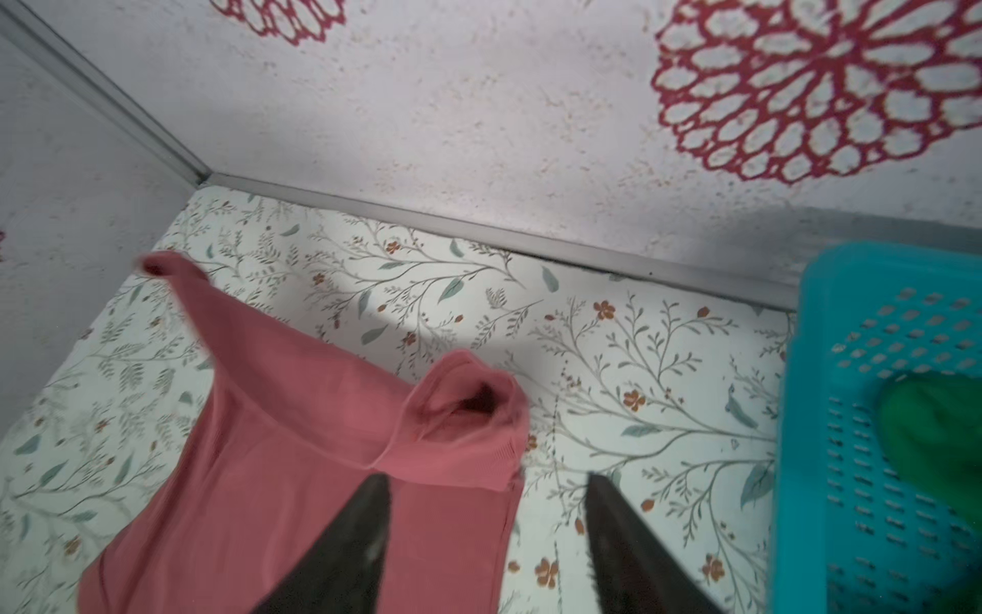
> If the hand keeps moving straight where it points, how far until the fingertips are level with the turquoise basket @ (871, 546)?
[1] 11.5 centimetres
[2] 6.0 centimetres
[2] 6.0 centimetres
> Along the direction of approach, how far does the pink cloth @ (257, 474) lie ahead of the tips?
[1] 22.5 centimetres
[2] 15.4 centimetres
[2] 15.4 centimetres
> Compute the x-y correction (gripper frame, no approach) needed to point the gripper at the turquoise basket @ (871, 546).
[1] 23.8 centimetres to the right / 13.6 centimetres up
[2] 23.8 centimetres to the left / 13.6 centimetres down
[3] 23.8 centimetres to the right / 13.6 centimetres down
[4] 23.8 centimetres to the left / 13.6 centimetres up
[3] 23.8 centimetres to the right / 13.6 centimetres down
